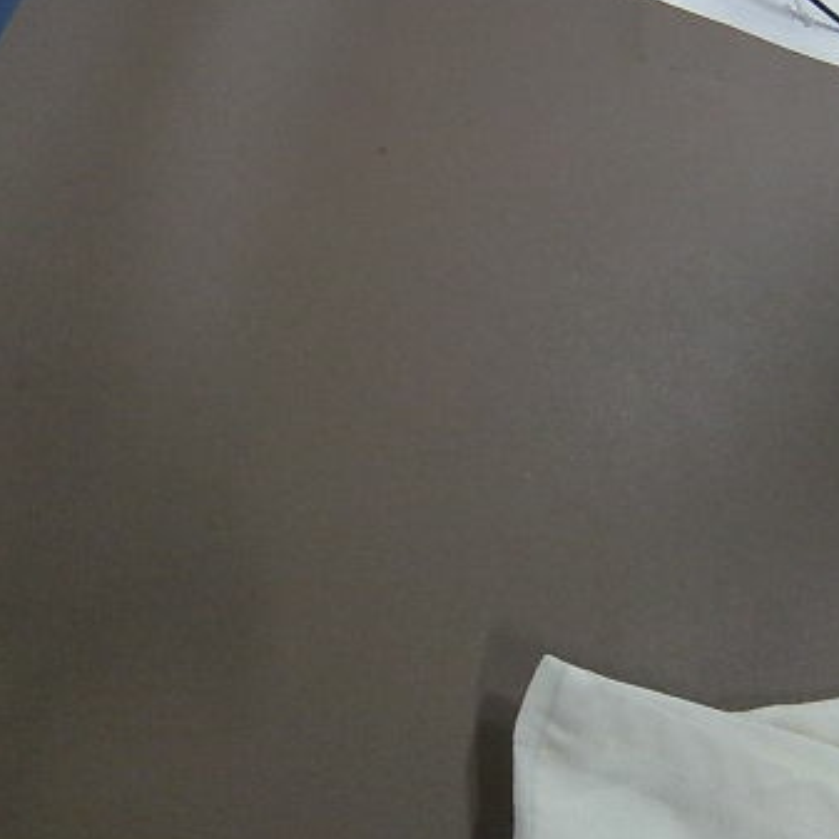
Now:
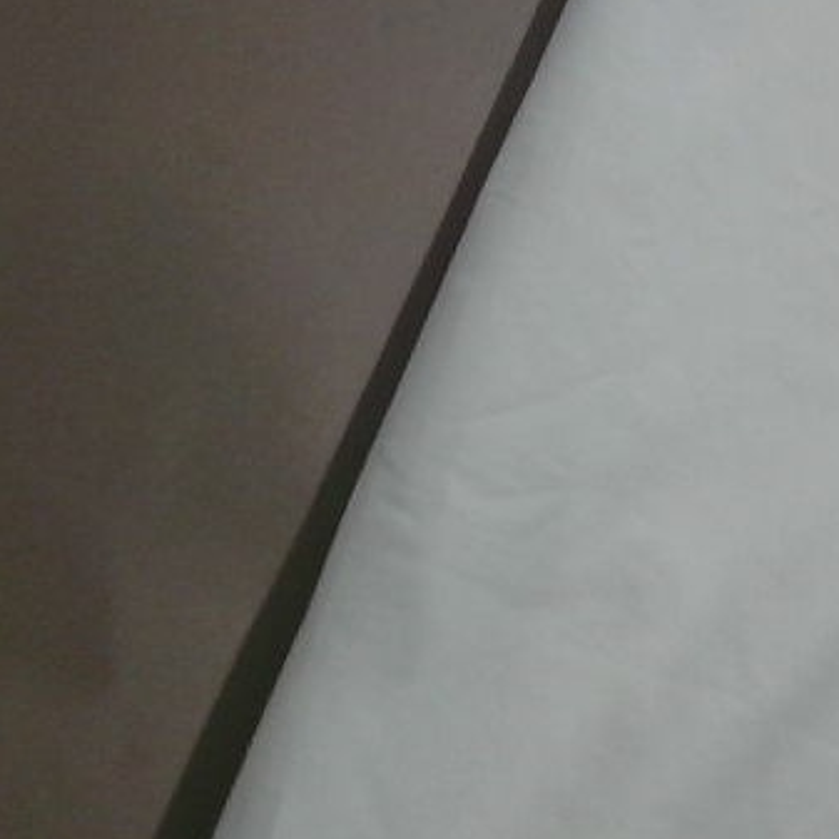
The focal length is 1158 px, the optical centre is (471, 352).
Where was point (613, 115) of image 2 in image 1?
out of view
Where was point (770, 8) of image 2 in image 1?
out of view
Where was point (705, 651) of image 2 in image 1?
out of view
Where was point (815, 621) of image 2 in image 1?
out of view
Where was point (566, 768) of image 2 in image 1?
out of view
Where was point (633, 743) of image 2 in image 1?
out of view
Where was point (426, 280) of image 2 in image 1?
out of view
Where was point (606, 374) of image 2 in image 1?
out of view
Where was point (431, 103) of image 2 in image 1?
out of view
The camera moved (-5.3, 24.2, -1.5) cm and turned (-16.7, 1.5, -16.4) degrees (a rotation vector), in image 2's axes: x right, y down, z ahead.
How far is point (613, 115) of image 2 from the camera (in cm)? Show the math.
In image 1: out of view, so can't triangulate
Estimated depth ~ 27.3 cm
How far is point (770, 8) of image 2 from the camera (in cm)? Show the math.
In image 1: out of view, so can't triangulate
Estimated depth ~ 29.9 cm
